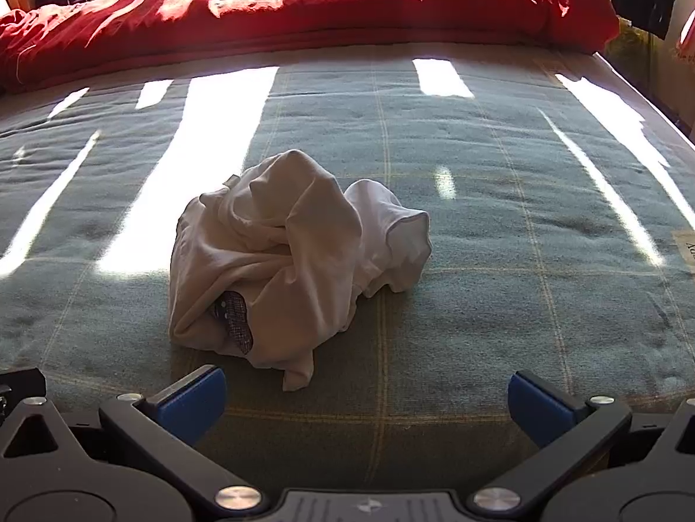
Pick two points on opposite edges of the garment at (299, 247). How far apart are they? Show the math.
Real size ≈ 14.7 cm
Opposite edges: (249, 362), (331, 174)
Size in the image = √((331 − 249)² + (362 − 174)²) = 205 px
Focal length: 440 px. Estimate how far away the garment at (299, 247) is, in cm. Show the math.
Distance from the camera = focal length × real size ÷ size in the image = 440 × 14.7 ÷ 205 = 31.6 cm
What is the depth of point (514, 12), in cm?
85.5
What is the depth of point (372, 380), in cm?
33.9
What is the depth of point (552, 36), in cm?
89.6
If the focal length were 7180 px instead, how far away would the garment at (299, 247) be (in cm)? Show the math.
Distance from the camera = focal length × real size ÷ size in the image = 7180 × 14.7 ÷ 205 = 514.9 cm
